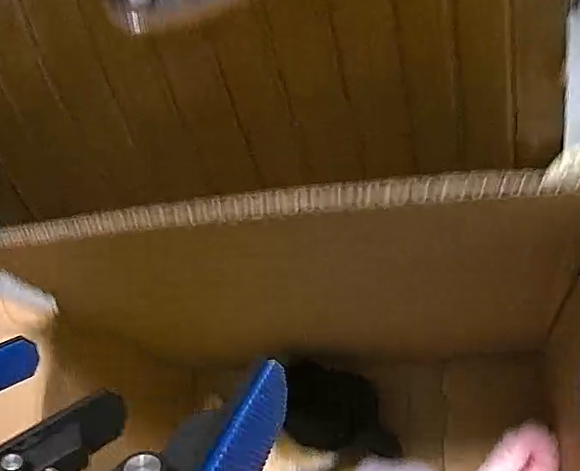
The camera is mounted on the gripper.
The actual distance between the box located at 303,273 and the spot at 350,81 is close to 4in.
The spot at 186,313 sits 12in from the camera.
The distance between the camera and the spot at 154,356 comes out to 16in.
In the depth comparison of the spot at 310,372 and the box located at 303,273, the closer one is the box located at 303,273.
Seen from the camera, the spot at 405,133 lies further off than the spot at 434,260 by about 3in.
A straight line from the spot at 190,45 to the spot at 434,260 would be 7in long.
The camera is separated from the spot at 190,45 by 11in.
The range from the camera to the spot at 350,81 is 11in.
